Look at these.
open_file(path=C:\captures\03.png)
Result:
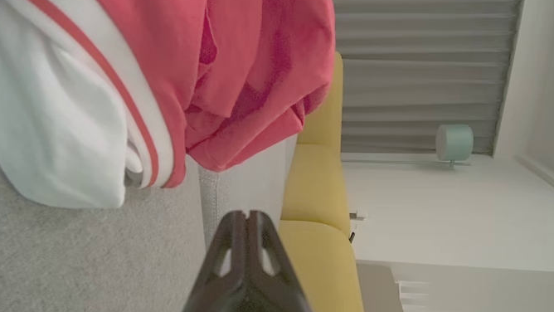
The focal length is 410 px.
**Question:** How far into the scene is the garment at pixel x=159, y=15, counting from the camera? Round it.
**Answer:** 14 cm

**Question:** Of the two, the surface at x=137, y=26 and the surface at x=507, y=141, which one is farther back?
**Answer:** the surface at x=507, y=141

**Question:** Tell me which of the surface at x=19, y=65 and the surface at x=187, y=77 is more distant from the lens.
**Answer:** the surface at x=187, y=77

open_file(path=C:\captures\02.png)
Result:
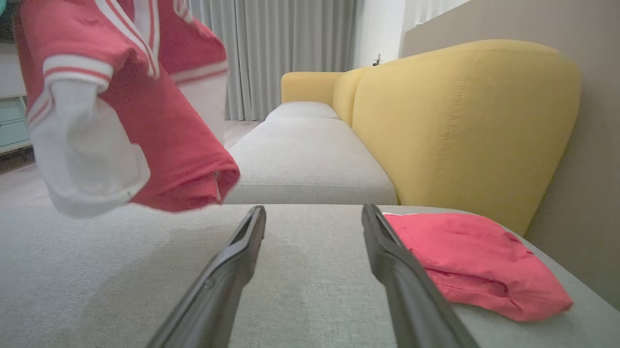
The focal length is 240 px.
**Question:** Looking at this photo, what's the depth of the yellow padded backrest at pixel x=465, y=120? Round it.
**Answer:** 48 cm

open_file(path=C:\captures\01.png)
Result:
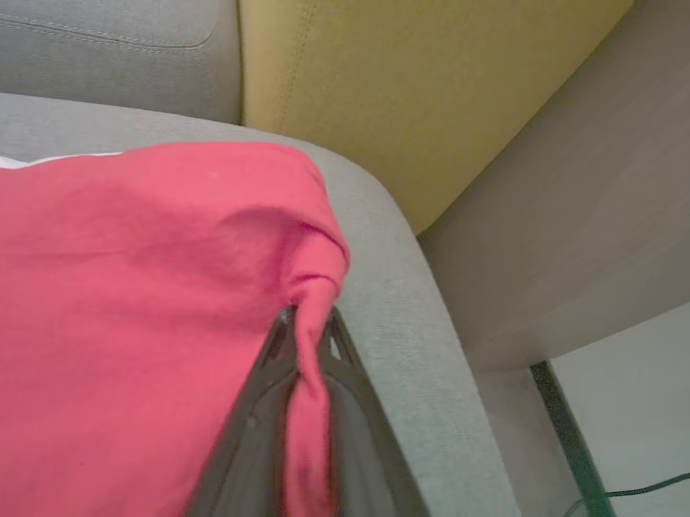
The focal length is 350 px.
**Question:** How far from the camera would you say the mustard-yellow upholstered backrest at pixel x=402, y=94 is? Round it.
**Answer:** 35 cm

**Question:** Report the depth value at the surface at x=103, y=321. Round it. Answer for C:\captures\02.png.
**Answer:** 20 cm

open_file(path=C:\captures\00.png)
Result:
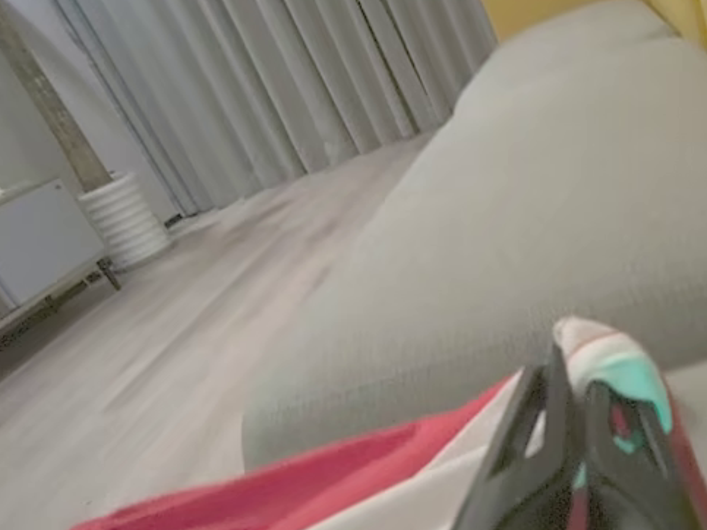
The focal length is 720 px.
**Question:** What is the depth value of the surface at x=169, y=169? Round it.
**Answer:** 422 cm

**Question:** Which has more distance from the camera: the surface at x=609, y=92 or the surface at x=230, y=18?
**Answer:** the surface at x=230, y=18

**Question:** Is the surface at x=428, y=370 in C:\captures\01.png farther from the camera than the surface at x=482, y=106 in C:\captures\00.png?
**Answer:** no

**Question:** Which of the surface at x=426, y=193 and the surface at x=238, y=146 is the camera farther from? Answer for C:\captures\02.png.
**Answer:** the surface at x=238, y=146

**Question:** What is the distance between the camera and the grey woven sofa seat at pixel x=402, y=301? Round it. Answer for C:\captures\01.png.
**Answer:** 24 cm

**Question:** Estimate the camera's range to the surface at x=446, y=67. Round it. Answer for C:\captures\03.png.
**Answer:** 364 cm

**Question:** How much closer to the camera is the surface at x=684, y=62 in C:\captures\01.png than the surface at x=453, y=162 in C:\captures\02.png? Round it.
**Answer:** 19 cm

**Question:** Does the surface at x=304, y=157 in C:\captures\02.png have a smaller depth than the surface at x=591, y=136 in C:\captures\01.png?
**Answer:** no

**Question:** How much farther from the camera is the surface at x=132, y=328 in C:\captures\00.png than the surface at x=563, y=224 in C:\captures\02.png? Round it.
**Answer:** 207 cm

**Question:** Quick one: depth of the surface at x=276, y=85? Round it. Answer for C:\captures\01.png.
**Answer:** 37 cm

